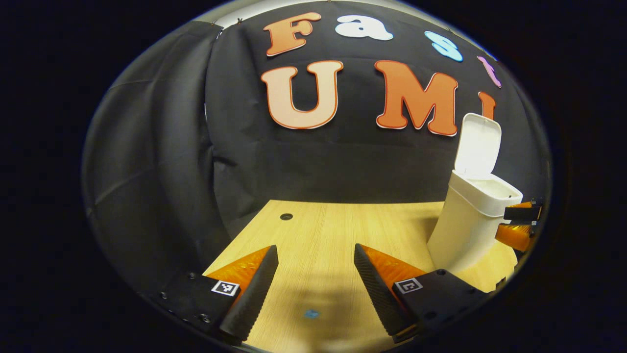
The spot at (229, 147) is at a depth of 54.1cm.
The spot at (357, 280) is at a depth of 26.1cm.
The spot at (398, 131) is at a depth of 45.3cm.
